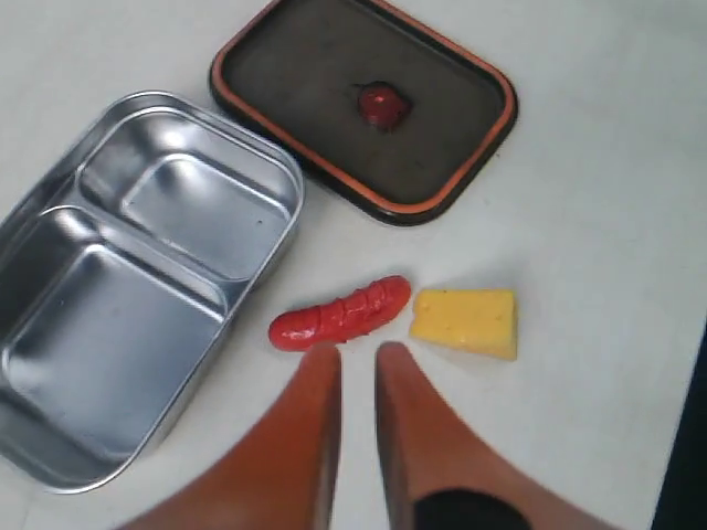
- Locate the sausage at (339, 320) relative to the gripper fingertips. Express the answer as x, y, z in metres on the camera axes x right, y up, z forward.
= (-0.009, -0.018, 0.215)
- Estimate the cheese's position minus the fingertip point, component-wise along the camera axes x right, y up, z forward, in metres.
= (0.070, -0.017, 0.211)
